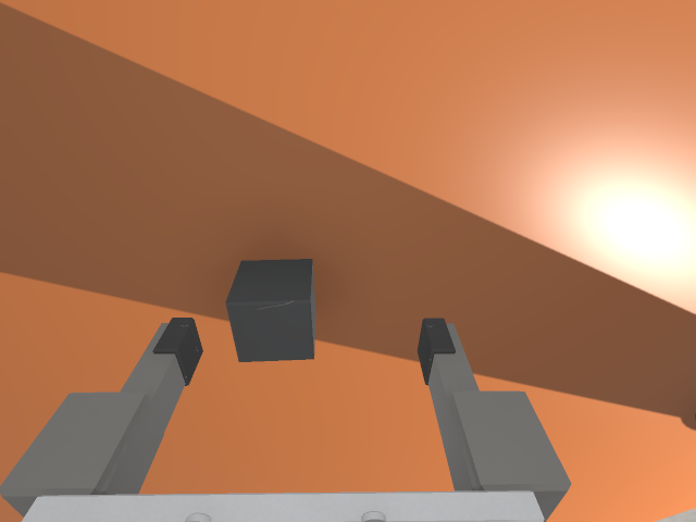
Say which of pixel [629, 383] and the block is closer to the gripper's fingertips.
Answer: the block
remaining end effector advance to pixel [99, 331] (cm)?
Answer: 5.5 cm
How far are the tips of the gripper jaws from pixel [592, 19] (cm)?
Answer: 15.4 cm
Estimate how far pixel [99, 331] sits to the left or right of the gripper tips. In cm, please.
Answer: 12.2 cm to the left
